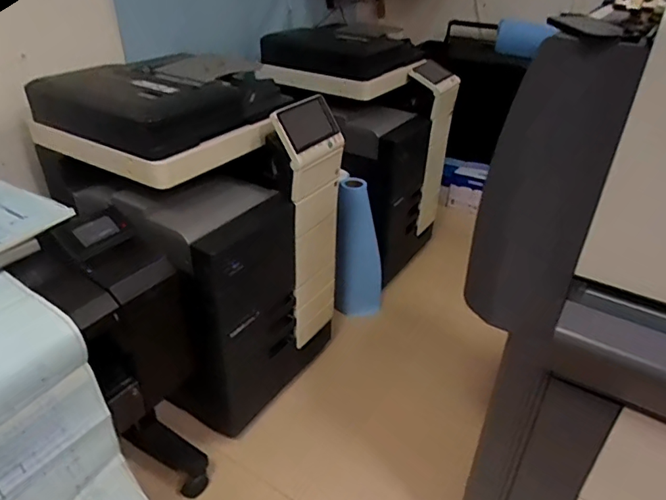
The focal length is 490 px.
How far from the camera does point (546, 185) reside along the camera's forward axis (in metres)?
1.07

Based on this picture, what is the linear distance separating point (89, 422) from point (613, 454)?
1128 mm

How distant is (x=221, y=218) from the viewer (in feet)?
5.15

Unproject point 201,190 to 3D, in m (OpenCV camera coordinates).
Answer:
(-0.405, -0.183, 1.522)

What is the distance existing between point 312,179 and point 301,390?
3.205ft

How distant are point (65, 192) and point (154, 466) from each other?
963mm

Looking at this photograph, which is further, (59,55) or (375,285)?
(375,285)

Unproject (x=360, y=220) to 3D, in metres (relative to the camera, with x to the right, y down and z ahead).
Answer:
(0.135, -0.147, 2.423)

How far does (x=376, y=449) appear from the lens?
7.523 feet

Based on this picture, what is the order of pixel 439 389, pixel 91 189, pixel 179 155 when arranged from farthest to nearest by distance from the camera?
pixel 439 389
pixel 91 189
pixel 179 155

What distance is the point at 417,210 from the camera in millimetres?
2921

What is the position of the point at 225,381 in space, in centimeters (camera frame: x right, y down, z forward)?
(-36.6, 44.8, 168.0)

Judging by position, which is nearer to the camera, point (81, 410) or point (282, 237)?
point (81, 410)

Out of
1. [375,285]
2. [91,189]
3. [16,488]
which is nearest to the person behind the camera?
[16,488]

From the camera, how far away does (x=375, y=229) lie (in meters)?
2.55

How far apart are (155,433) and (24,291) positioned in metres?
0.83

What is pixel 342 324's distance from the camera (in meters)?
2.48

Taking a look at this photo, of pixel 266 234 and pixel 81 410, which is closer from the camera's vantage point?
pixel 81 410

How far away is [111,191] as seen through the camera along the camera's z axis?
1.53 metres

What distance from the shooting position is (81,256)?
3.730 ft

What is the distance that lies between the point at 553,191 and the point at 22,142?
167.3 cm

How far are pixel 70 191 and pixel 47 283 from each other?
0.62 m

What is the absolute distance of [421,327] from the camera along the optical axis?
2279 mm
